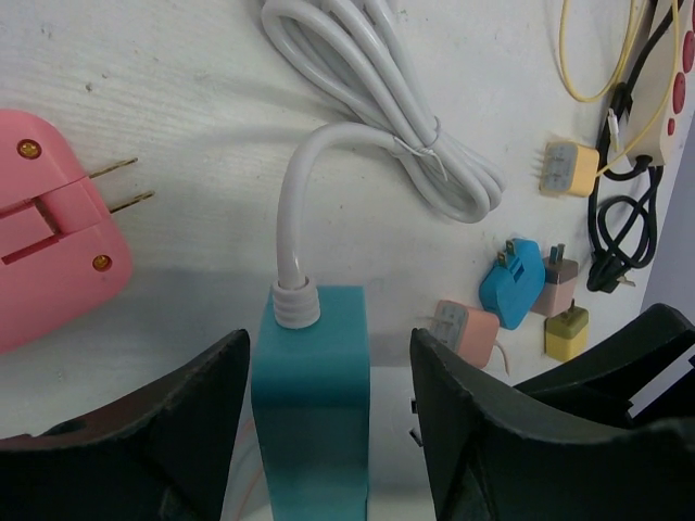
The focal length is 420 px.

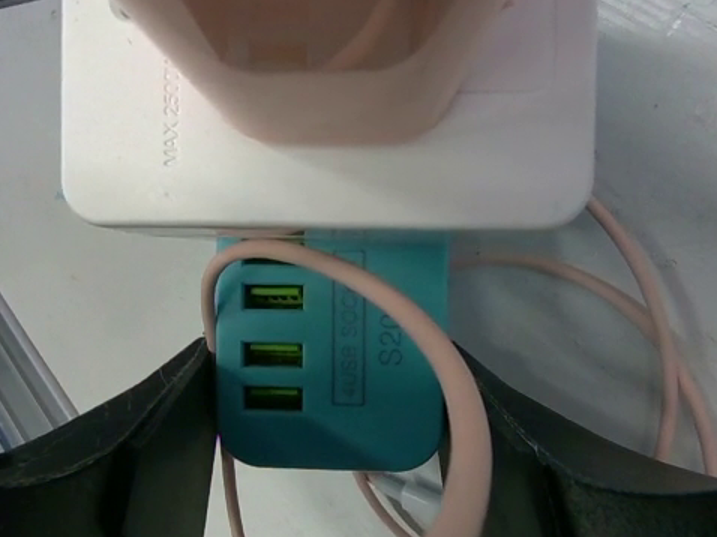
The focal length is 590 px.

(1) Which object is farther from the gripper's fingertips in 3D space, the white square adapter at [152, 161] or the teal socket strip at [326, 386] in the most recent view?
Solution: the white square adapter
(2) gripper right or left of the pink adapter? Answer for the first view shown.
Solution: right
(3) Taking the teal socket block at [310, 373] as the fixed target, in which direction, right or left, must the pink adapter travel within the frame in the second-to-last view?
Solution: right
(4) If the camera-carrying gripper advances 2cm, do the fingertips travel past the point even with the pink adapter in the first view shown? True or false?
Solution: true
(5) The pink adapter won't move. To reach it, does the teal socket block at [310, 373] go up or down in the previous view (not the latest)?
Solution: up
